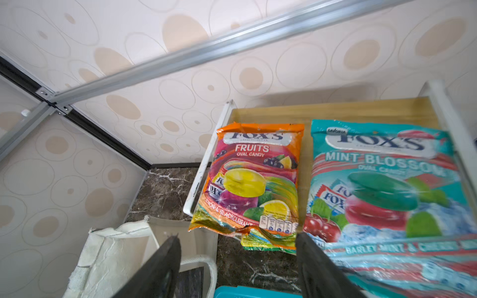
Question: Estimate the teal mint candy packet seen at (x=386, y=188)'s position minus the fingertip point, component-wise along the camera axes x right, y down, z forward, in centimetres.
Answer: (13.6, -1.5, 5.7)

